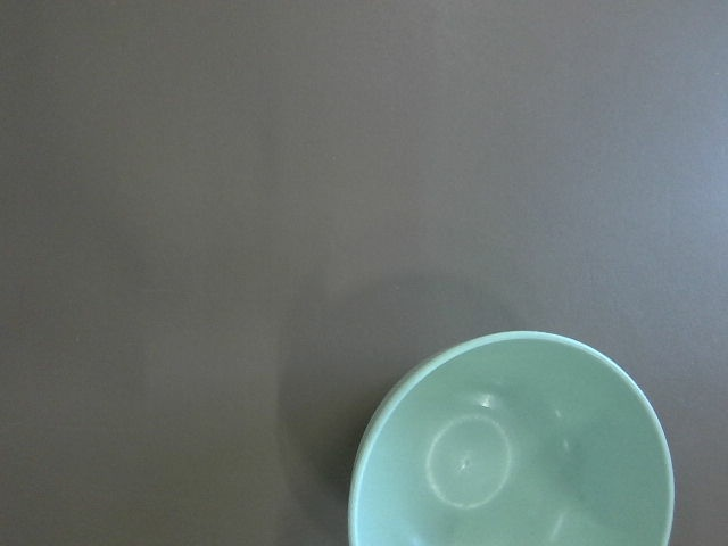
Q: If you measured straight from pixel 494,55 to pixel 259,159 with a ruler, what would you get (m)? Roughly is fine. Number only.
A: 0.13
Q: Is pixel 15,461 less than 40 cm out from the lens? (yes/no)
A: yes
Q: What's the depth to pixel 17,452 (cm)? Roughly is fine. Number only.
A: 22
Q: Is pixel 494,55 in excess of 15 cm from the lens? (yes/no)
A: yes
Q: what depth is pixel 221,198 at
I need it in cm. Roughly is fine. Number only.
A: 24
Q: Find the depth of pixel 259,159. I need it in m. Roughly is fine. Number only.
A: 0.24
